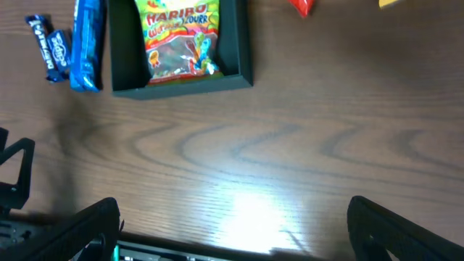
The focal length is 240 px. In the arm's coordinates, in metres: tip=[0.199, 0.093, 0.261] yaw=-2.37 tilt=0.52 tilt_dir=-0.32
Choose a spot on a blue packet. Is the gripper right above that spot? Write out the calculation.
Blue packet: at (89, 38)
Going straight down, the gripper lands at: (276, 157)
Error right in the image ≈ -0.322 m
Error up in the image ≈ 0.203 m
Image right, in the arm's axes = (cos(yaw), sin(yaw)) = (cos(-2.37), sin(-2.37)) = (-0.717, -0.697)
Image up, in the arm's axes = (-sin(yaw), cos(yaw)) = (0.697, -0.717)
Move = error right × image right + error up × image up = -0.322 × (-0.717, -0.697) + 0.203 × (0.697, -0.717) = (0.372, 0.079) m
New position = tip + move = (0.199, 0.093) + (0.372, 0.079) = (0.571, 0.172) m
Distance to move = √(0.372² + 0.079²) = 0.380 m
Lined up (within 0.02 m)? 0.380 ≥ 0.02, so no
